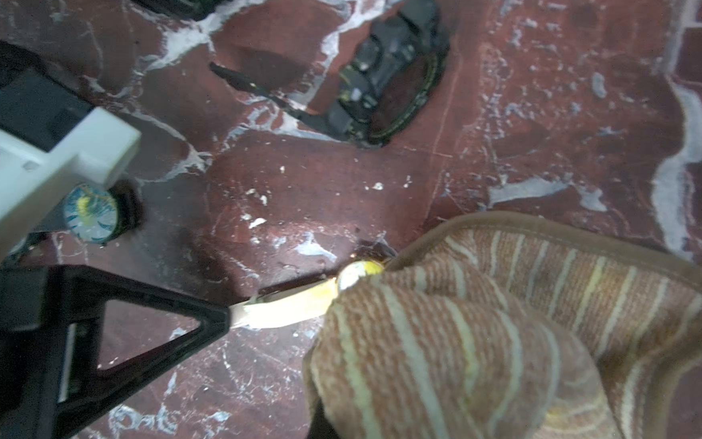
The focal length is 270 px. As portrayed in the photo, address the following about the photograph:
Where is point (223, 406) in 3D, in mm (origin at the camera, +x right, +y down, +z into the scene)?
(-91, 123, 196)

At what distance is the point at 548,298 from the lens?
11.9 cm

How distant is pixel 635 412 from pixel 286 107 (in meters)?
0.193

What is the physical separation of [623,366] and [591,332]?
0.015 meters

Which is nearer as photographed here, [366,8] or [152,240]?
[366,8]

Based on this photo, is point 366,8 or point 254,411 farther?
point 254,411

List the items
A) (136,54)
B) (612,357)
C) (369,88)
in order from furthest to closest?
1. (136,54)
2. (612,357)
3. (369,88)

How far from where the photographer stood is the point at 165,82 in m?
0.167

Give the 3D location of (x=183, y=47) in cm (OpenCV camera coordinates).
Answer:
(-10.2, -9.7, 16.0)

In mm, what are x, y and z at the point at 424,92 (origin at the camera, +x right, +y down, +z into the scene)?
(33, -54, 120)

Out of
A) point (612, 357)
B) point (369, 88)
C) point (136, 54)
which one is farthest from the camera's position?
point (136, 54)

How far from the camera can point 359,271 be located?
5.73 inches

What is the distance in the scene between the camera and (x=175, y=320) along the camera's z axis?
0.638 ft

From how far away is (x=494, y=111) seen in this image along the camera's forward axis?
12.6 centimetres

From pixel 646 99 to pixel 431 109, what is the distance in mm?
87

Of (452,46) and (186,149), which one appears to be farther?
(186,149)

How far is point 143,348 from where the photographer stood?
207 millimetres

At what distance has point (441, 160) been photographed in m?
0.135

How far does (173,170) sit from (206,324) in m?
0.094

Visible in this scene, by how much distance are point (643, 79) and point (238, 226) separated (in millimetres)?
211

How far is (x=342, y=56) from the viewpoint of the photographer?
0.455ft

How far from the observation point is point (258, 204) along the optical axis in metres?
0.164

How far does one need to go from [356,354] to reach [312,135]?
115 millimetres
